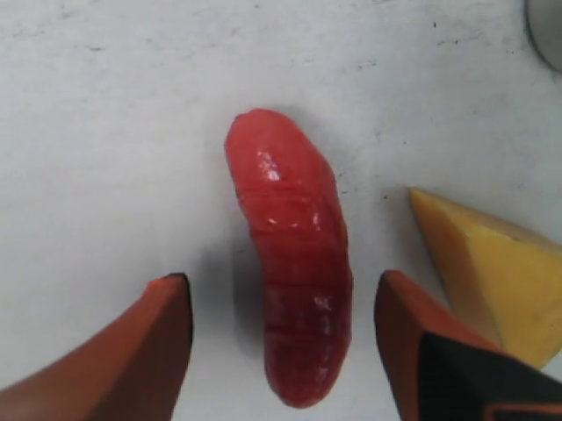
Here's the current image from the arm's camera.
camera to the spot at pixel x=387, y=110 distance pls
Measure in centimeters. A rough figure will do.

About 14 centimeters.

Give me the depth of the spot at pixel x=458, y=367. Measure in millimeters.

About 73 millimeters.

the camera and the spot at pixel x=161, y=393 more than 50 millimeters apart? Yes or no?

Yes.

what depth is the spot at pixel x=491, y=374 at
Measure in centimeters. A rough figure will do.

About 7 centimeters.

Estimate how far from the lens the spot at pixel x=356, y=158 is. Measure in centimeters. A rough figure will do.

About 14 centimeters.

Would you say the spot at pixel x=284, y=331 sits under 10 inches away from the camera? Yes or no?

Yes.

